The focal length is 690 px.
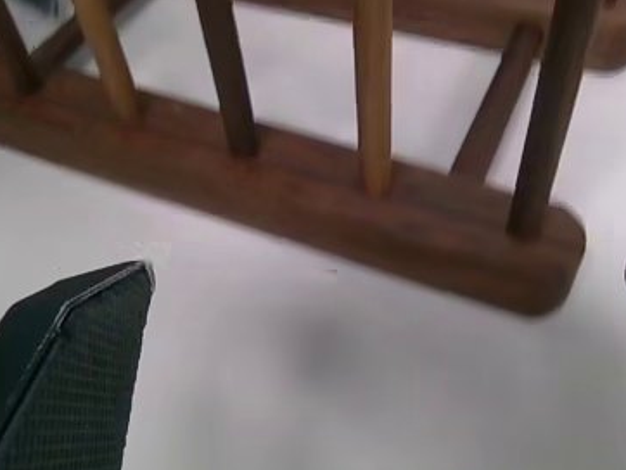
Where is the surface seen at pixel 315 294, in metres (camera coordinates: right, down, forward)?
(0.001, 0.015, 0.173)

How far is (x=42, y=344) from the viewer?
0.071 meters

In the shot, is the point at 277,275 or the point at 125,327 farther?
the point at 277,275

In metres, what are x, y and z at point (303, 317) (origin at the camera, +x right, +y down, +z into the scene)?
(-0.002, 0.020, 0.169)

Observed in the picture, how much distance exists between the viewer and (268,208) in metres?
0.180

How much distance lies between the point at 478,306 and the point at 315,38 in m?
0.122

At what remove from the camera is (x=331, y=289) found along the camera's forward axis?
17.4cm

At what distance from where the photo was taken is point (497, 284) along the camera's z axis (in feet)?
0.531

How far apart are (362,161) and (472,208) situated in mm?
30

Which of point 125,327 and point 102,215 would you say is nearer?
point 125,327

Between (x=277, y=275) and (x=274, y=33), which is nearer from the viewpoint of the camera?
(x=277, y=275)

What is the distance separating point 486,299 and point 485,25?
0.108 m

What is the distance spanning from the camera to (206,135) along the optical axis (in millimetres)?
193

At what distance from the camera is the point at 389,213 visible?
169mm

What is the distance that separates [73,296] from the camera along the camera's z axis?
0.080 meters

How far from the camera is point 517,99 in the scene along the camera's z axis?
0.209 meters

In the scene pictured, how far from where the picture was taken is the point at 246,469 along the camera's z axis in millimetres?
144

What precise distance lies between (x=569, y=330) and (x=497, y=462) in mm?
39

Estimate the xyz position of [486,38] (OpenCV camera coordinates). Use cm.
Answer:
(5.9, -6.7, 23.1)

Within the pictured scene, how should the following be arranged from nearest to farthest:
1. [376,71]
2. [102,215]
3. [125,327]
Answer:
[125,327] → [376,71] → [102,215]

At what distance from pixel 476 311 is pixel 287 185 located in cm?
5.8

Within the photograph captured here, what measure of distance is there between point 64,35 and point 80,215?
77 millimetres

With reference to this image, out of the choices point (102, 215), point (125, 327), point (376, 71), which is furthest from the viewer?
point (102, 215)
